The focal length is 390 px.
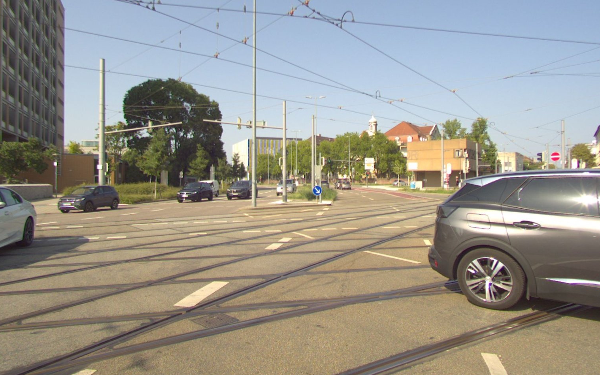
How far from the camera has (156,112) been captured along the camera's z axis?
6735cm

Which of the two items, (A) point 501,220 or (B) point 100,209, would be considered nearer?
(A) point 501,220

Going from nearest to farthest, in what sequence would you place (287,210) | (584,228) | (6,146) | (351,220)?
(584,228) → (351,220) → (287,210) → (6,146)

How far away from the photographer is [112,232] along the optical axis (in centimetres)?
1069

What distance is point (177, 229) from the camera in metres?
11.5

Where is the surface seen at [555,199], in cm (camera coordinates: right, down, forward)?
(266, 12, 423)

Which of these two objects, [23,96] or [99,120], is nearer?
[99,120]

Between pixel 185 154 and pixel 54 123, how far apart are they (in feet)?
97.1

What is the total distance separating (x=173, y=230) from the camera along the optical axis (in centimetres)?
1108

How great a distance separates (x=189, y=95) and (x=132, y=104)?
10.4 meters

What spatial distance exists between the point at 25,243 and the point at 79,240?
4.07ft

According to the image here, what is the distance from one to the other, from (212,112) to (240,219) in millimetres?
57555

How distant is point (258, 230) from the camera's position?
35.7 feet

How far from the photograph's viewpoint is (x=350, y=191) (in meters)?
66.5

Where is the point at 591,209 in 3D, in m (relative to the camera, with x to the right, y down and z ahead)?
(2.86, 0.21, 4.02)

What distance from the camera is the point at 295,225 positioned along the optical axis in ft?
40.5

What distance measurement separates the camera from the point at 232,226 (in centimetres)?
1214

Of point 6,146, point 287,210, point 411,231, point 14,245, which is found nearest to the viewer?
point 14,245

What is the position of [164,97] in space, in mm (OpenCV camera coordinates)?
(-23821, -15352, 67699)

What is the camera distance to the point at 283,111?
28.8 m

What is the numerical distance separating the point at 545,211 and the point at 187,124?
6881 cm

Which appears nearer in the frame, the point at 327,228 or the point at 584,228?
the point at 584,228

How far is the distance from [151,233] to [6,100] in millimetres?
49710
